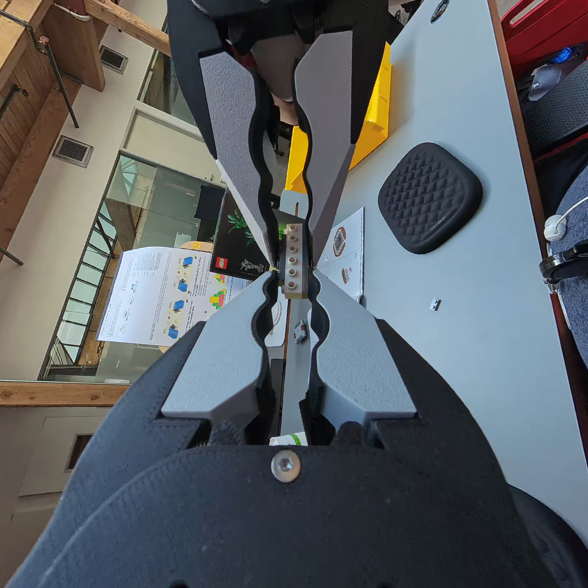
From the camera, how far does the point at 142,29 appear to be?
3.46 m

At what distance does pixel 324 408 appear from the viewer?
0.07 meters

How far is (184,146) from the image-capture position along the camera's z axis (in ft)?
15.97

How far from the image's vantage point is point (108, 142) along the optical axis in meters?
4.16

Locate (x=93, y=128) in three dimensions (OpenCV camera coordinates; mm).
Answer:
(-3330, -2749, 4104)

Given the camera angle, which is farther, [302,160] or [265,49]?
[302,160]

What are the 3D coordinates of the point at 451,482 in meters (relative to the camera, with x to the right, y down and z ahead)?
(0.032, 0.039, 0.051)

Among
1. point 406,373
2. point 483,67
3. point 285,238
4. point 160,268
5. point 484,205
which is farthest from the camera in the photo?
point 160,268

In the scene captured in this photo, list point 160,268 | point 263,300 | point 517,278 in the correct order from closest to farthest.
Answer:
point 263,300, point 517,278, point 160,268

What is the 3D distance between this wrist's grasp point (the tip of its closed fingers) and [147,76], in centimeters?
687.5

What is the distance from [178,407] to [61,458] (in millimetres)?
5203

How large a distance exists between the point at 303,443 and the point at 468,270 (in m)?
0.37

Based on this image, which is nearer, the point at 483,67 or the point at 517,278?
the point at 517,278

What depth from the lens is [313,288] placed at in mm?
120

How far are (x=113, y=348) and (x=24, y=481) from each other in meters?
1.89

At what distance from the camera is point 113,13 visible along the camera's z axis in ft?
10.90

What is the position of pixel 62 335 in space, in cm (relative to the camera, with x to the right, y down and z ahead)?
(-334.9, 60.0, 356.6)

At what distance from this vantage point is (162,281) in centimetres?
70.3

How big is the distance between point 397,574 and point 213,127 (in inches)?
6.25

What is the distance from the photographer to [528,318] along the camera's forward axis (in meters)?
0.25

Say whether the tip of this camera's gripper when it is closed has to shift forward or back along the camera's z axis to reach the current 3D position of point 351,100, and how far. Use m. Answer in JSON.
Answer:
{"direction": "back", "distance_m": 0.044}

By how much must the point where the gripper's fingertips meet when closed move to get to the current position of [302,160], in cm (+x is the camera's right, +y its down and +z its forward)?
(2.5, -37.7, 57.2)

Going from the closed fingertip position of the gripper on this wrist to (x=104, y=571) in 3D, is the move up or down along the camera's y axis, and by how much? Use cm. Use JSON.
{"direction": "down", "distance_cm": 5.7}

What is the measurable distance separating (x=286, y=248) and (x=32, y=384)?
3.14m

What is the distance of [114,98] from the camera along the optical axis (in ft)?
14.33

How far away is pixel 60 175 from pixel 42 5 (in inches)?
75.58

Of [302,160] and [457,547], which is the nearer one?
[457,547]
